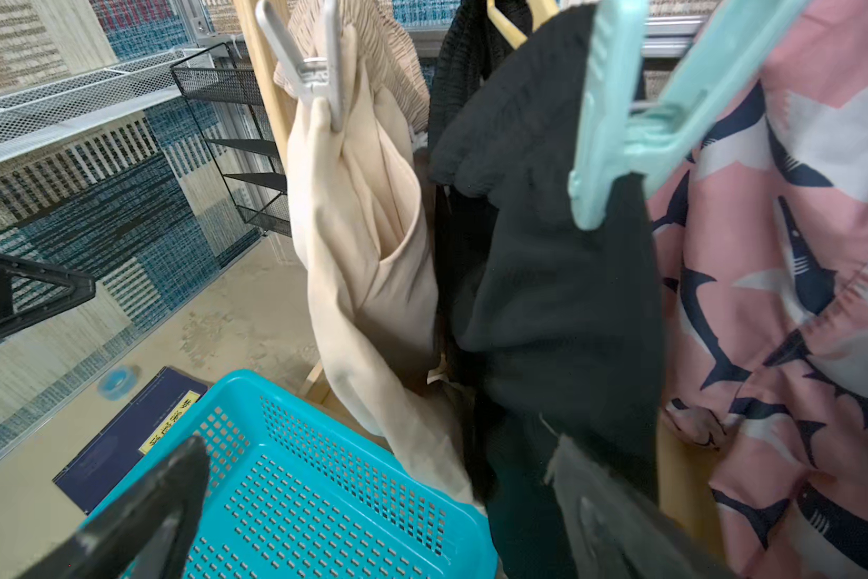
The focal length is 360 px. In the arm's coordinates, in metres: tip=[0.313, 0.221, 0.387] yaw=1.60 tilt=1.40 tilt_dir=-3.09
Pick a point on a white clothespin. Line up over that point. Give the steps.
White clothespin: pixel (314, 75)
Where the gripper would land: below the image
Gap right in the image ≈ -0.023 m
Gap up in the image ≈ 0.128 m
Image right, in the arm's axes = (cos(yaw), sin(yaw)) = (cos(1.60), sin(1.60)) = (-0.029, 1.000)
Image up, in the arm's axes = (-sin(yaw), cos(yaw)) = (-1.000, -0.029)
Move = gap right × image right + gap up × image up = -0.023 × (-0.029, 1.000) + 0.128 × (-1.000, -0.029) = (-0.127, -0.027) m
Target = tip + move = (0.313, 0.221) + (-0.127, -0.027) = (0.186, 0.194) m
Length of the move = √((-0.127)² + (-0.027)²) = 0.130 m
Lined up before the move (within 0.02 m)? 0.130 ≥ 0.02, so no
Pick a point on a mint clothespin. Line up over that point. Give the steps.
Mint clothespin: pixel (607, 111)
Where the gripper would land: below the image
Gap right in the image ≈ 0.056 m
Gap up in the image ≈ 0.031 m
Image right, in the arm's axes = (cos(yaw), sin(yaw)) = (cos(1.60), sin(1.60)) = (-0.029, 1.000)
Image up, in the arm's axes = (-sin(yaw), cos(yaw)) = (-1.000, -0.029)
Move = gap right × image right + gap up × image up = 0.056 × (-0.029, 1.000) + 0.031 × (-1.000, -0.029) = (-0.033, 0.055) m
Target = tip + move = (0.313, 0.221) + (-0.033, 0.055) = (0.280, 0.276) m
Length of the move = √((-0.033)² + 0.055²) = 0.064 m
Lined up before the move (within 0.02 m)? 0.064 ≥ 0.02, so no
